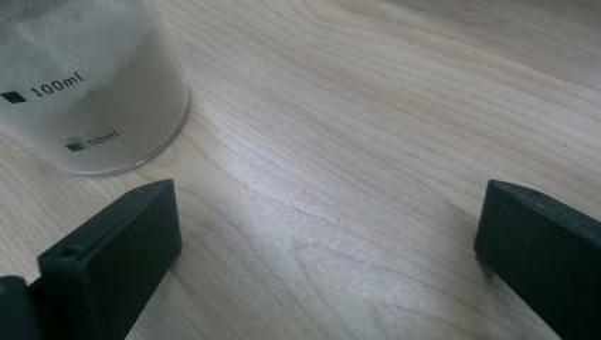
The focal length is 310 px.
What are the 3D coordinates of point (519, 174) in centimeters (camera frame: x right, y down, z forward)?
(6.9, 0.2, 9.7)

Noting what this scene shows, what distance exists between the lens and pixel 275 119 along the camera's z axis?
106 mm

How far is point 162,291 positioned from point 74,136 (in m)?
0.045

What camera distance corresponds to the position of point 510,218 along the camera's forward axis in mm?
65

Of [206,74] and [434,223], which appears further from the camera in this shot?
[206,74]

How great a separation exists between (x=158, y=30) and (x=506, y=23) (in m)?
0.139

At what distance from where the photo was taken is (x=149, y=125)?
0.294ft

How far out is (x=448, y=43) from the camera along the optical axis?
125 millimetres

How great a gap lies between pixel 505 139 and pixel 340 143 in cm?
5.6

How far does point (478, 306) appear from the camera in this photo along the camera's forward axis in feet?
0.257

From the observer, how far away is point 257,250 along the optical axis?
0.277 ft

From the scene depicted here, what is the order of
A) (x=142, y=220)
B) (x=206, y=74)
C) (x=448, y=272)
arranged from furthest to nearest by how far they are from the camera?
(x=206, y=74) → (x=448, y=272) → (x=142, y=220)

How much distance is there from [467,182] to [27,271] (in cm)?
12.7

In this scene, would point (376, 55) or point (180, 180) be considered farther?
point (376, 55)

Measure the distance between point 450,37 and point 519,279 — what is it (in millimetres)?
101

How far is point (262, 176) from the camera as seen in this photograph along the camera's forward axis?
0.313 feet

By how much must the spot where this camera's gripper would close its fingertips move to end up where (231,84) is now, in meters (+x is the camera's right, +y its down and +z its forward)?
(-0.034, -0.038, 0.001)

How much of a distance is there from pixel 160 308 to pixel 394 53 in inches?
4.65

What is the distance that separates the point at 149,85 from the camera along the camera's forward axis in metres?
0.083

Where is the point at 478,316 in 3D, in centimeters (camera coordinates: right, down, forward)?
(4.5, 3.7, 7.7)

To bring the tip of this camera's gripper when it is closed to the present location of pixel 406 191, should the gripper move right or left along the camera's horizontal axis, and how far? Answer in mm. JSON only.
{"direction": "right", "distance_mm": 23}

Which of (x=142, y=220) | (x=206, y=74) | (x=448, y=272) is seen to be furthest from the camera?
(x=206, y=74)

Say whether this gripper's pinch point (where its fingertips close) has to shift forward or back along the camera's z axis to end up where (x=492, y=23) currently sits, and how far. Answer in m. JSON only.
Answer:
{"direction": "forward", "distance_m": 0.019}

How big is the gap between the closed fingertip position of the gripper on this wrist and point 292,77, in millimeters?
43

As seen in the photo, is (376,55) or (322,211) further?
(376,55)

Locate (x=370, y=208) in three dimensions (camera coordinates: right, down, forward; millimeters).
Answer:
(21, 12, 91)

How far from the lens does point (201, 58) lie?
0.120 meters
